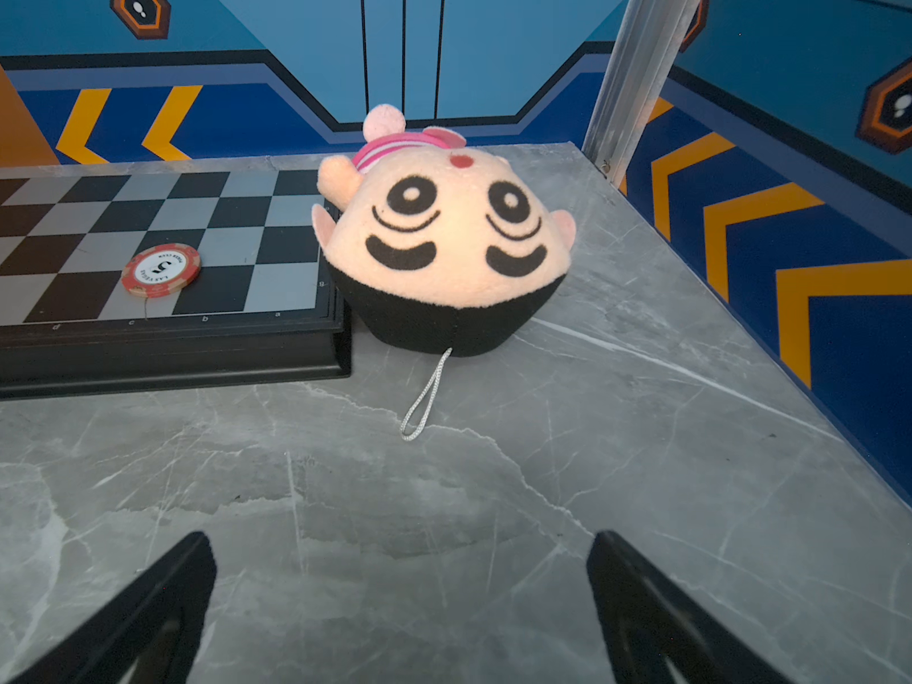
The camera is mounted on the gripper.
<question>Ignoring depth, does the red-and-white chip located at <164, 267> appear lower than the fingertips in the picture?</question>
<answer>no</answer>
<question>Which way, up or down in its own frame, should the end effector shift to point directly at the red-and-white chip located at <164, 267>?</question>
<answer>up</answer>
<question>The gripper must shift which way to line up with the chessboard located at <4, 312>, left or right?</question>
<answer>left</answer>
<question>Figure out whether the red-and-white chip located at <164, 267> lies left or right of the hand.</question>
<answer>left</answer>
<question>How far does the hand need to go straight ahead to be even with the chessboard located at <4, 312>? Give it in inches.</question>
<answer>4.6 inches</answer>
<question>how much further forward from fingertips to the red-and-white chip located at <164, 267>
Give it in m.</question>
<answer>0.144 meters</answer>
